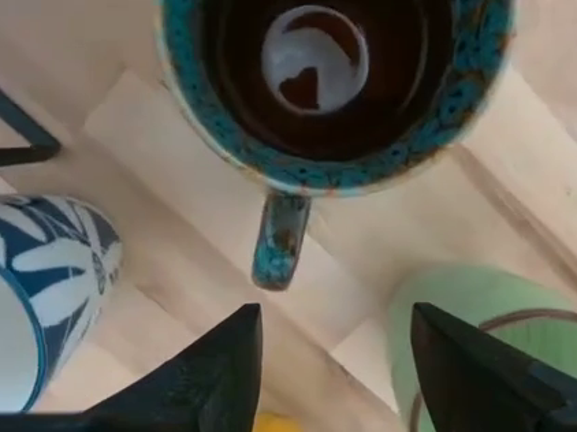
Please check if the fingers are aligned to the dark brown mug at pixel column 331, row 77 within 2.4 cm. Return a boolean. false
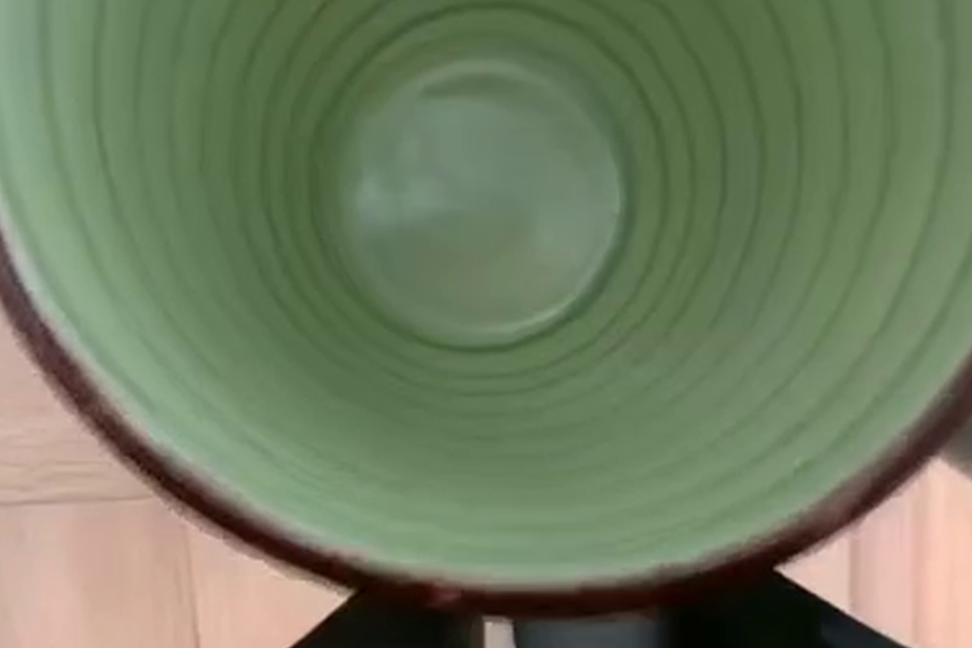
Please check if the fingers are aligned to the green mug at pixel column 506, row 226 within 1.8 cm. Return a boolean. false
